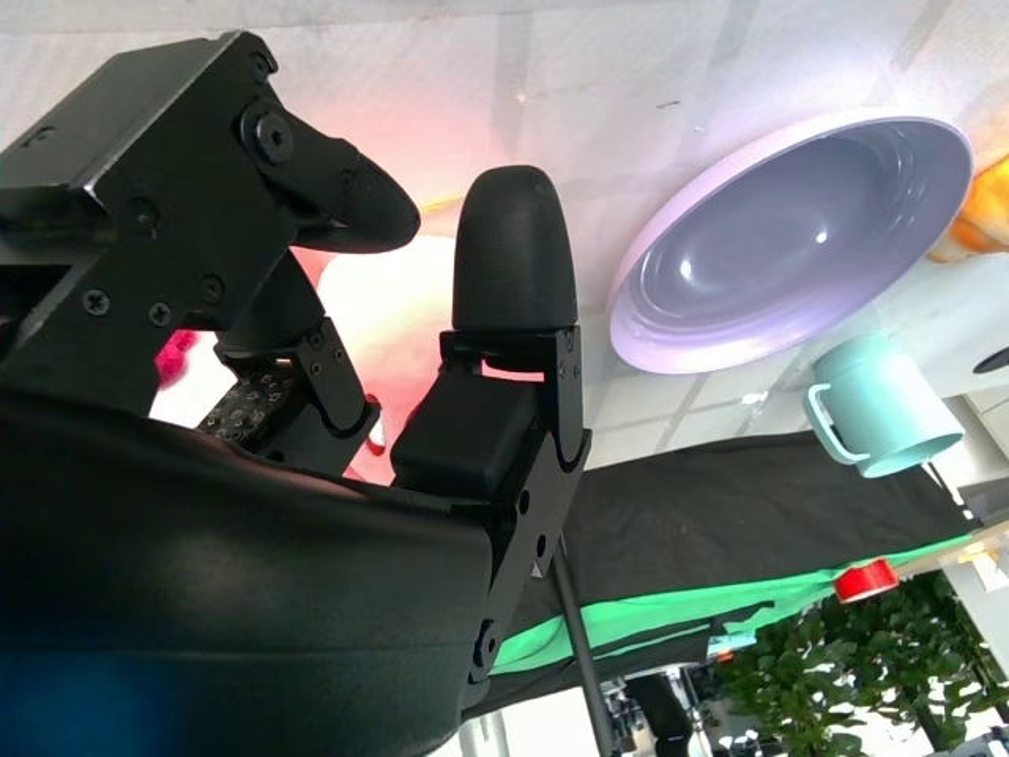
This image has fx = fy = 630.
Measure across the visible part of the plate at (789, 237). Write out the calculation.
Real size ≈ 18.7 cm
Opposite edges: (610, 300), (971, 180)
Apparent size = √((971 - 610)² + (300 - 180)²) = 380 px
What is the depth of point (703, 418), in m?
0.56
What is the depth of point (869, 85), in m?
0.28
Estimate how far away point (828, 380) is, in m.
0.50
